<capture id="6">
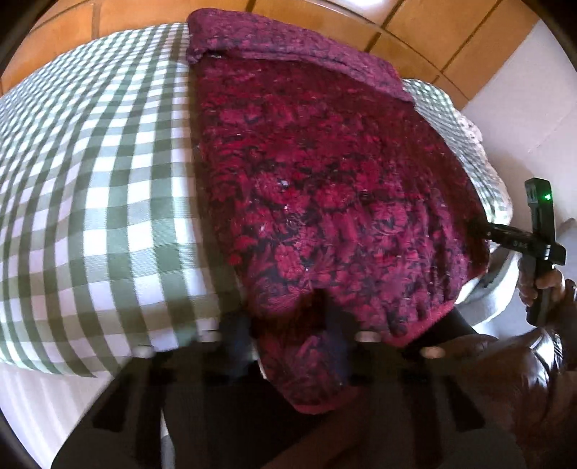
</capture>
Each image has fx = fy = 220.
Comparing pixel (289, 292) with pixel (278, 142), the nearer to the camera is pixel (289, 292).
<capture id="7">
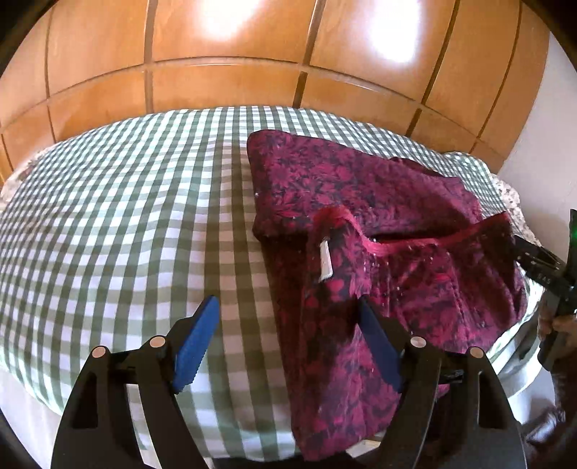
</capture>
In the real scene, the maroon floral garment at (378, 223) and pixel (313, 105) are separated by 44.9 centimetres, point to point.
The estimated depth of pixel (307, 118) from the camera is 47.6 centimetres.
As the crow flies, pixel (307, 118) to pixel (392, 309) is 46.9 centimetres.
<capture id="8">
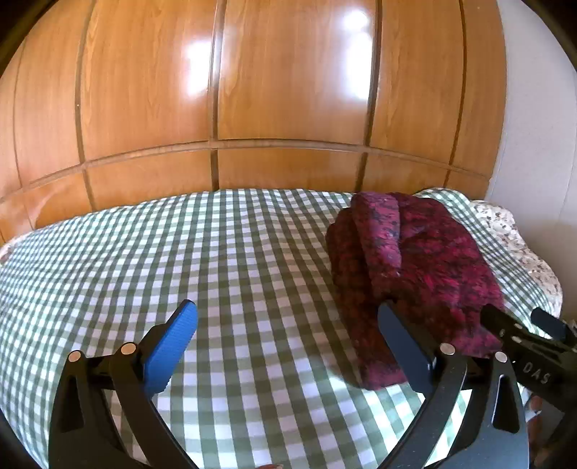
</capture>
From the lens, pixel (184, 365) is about 18.5 centimetres away.
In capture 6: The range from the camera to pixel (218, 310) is 10.2 centimetres.
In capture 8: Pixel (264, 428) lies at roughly 14.0 centimetres from the camera.
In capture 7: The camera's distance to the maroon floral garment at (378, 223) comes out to 22.1 centimetres.
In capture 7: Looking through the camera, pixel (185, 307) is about 17.2 centimetres away.
